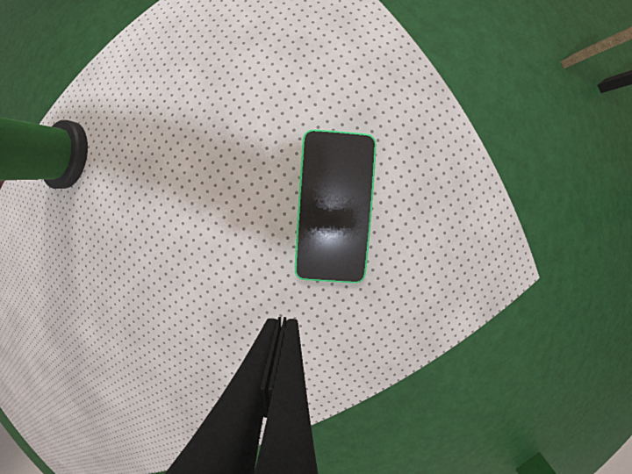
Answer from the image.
Q: Give me the depth of the spot at (x=42, y=269). Round it.
A: ~30 cm
Q: Give me the depth of the spot at (x=513, y=71). Round it.
A: ~97 cm
Q: Give me the depth of the spot at (x=535, y=308). Round it.
A: ~113 cm
Q: Give me the depth of the phone @ (x=334, y=205). Round it.
A: ~27 cm
Q: Give me the depth of the spot at (x=442, y=114). Round it.
A: ~27 cm
Q: Give me the depth of the spot at (x=348, y=119). Round it.
A: ~27 cm
